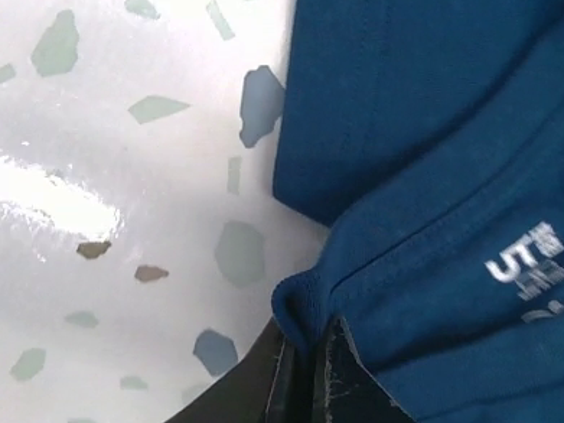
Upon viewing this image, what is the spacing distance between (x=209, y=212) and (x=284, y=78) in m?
0.042

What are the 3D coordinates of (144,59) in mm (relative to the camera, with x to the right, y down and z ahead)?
(-35, -39, 150)

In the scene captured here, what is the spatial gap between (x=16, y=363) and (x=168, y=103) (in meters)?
0.084

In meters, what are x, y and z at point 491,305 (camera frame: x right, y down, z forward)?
(0.061, 0.027, 0.159)

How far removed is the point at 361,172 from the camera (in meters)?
0.157

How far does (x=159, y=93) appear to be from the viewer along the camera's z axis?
15.2cm

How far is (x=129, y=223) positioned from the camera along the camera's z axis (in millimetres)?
158

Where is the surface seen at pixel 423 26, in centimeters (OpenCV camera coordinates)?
(3.9, -5.0, 15.2)

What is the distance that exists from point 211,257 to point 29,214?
49mm

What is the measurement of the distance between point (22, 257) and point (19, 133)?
0.033 m

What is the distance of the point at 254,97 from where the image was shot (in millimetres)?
155

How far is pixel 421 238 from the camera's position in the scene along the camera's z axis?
0.153 metres

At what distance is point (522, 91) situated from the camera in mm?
151

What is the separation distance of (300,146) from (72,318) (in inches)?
3.14

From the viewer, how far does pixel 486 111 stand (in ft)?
0.498

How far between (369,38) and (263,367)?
0.093m

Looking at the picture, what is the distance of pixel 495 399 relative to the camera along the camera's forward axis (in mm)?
161

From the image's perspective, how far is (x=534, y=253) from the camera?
0.156 meters
